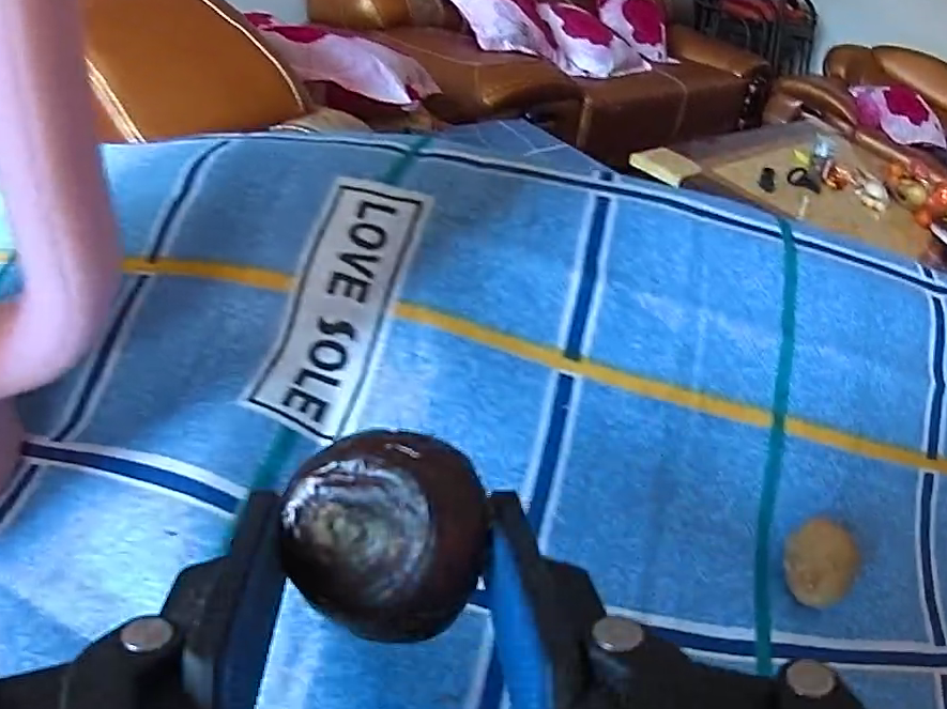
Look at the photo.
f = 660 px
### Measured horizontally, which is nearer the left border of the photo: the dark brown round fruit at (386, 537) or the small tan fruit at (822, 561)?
the dark brown round fruit

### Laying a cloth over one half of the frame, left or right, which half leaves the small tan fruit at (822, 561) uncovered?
left

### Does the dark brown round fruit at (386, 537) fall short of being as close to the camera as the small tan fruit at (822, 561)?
no

